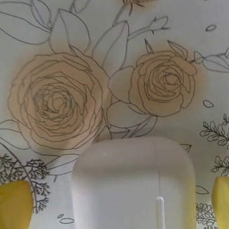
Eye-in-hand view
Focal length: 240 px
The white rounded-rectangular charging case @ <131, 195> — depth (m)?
It's about 0.080 meters away.
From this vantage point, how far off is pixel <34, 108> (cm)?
9.6 centimeters, roughly.
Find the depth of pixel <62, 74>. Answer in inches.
About 3.7 inches.
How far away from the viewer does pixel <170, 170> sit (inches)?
Pixel <170, 170> sits about 3.2 inches away.
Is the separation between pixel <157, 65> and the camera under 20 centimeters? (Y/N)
Y
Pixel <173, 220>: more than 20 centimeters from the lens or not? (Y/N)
N
